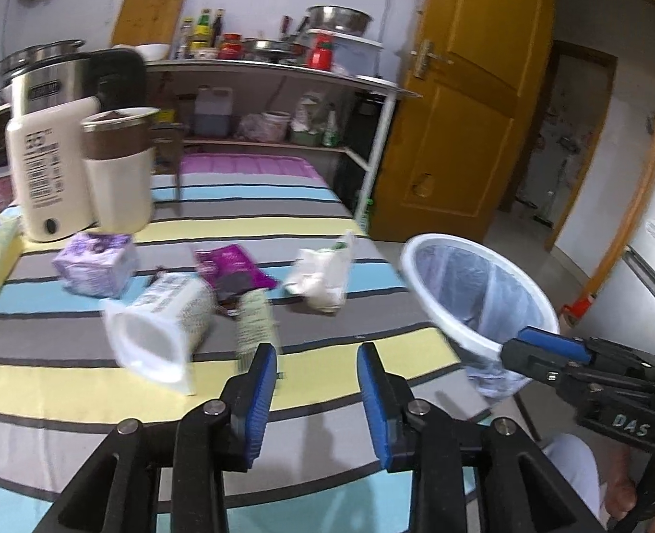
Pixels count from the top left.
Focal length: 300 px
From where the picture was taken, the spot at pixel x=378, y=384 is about 4 inches away.
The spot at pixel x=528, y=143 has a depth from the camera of 90 inches.
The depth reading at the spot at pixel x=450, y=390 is 8 inches.
